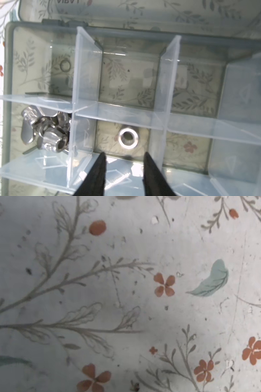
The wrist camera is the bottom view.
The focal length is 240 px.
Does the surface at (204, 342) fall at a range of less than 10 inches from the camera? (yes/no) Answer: yes
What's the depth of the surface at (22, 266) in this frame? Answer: 4.5 inches
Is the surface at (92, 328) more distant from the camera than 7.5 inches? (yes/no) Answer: no
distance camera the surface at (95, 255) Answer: 4.7 inches
